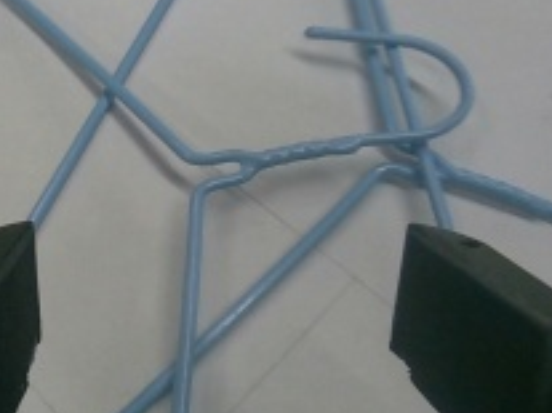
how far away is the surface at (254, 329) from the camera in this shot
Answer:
approximately 17.3 centimetres
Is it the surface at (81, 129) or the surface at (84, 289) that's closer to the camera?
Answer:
the surface at (84, 289)
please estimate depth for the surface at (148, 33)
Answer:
approximately 22.6 centimetres
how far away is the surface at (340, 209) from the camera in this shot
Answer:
approximately 19.7 centimetres
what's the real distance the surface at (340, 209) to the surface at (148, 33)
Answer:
approximately 10.3 centimetres
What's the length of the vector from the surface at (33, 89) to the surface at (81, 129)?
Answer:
approximately 2.9 centimetres
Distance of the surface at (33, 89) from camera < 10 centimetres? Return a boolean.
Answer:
false
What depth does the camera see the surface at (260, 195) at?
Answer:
approximately 19.7 centimetres
